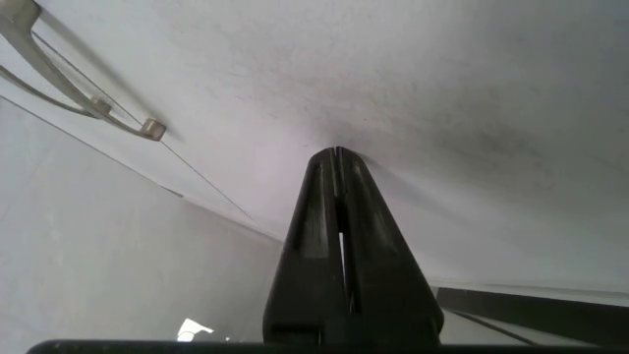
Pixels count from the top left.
Prompt: Give me the depth of the surface at (66, 190). A rough figure will do.
Response: about 891 millimetres

Prompt: Is the surface at (302, 152) set back farther from the camera than the surface at (37, 201)? Write 1 for yes and 0 for no.
Response: 0

Prompt: Along the viewing direction, how far away is the surface at (74, 212)? A rough figure will do.
Response: about 872 millimetres

